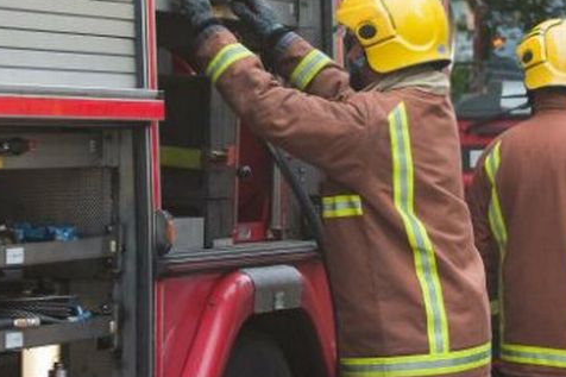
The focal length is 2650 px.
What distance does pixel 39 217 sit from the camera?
7.63m

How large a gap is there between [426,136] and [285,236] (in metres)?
1.78

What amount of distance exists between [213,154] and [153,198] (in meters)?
1.34

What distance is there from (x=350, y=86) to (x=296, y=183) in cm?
78

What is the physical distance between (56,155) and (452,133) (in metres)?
1.36

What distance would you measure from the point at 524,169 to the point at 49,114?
10.9 feet

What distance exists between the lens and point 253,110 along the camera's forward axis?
24.6ft

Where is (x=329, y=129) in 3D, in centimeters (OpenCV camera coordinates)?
(13, -17, 747)

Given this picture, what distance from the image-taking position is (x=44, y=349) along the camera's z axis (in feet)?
25.2

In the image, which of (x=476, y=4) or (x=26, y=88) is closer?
(x=26, y=88)

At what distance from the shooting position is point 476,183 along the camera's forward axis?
33.4 ft

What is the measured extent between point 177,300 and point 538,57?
2.65m

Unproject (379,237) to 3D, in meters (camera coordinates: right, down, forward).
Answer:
(0.28, 0.14, 7.71)

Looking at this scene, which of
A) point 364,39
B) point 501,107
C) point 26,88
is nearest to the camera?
point 26,88

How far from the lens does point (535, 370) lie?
9719 millimetres

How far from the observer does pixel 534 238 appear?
31.7 ft

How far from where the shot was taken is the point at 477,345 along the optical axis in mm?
7946

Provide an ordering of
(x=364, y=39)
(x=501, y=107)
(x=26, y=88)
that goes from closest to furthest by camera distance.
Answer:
(x=26, y=88) → (x=364, y=39) → (x=501, y=107)

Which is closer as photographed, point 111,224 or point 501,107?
point 111,224

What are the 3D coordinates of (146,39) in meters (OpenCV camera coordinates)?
(-0.39, -0.42, 7.52)

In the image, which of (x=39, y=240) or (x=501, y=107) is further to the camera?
(x=501, y=107)

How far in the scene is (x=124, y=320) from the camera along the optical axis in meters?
7.55

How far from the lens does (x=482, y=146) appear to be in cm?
1446
